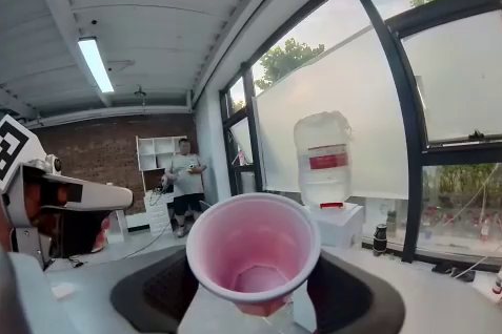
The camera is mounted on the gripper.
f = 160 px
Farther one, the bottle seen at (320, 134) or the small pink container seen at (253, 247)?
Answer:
The bottle.
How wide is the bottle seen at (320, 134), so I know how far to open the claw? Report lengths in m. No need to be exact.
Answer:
Approximately 0.24 m.
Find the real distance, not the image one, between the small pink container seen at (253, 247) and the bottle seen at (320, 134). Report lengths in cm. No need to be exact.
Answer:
Approximately 65 cm.
